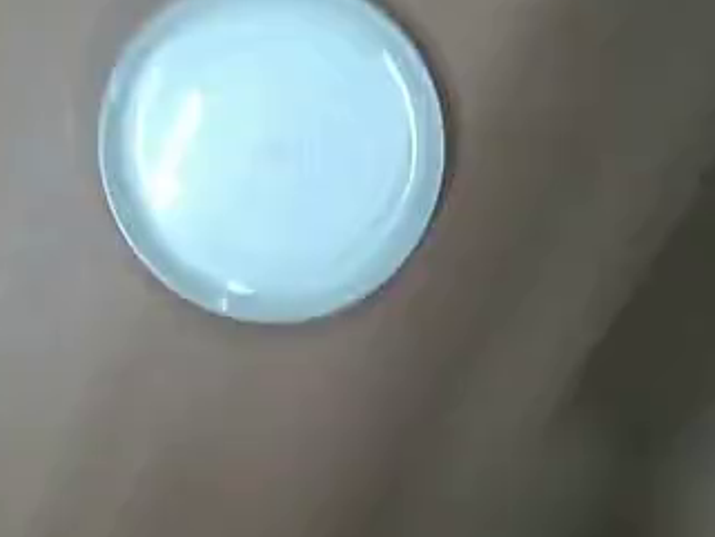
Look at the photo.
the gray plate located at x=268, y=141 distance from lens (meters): 0.472
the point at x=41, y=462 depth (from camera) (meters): 0.522
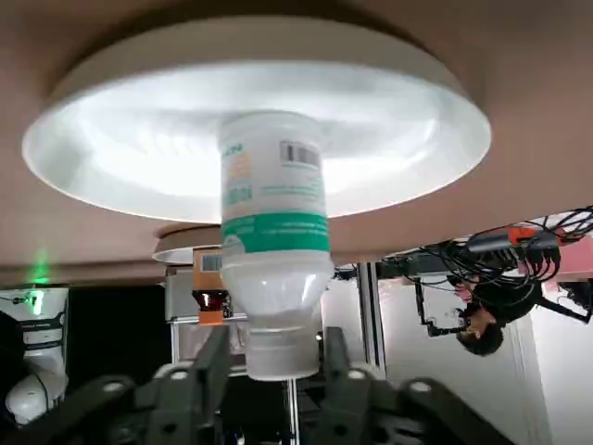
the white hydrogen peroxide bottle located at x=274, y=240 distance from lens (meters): 0.131
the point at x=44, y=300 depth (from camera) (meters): 1.204
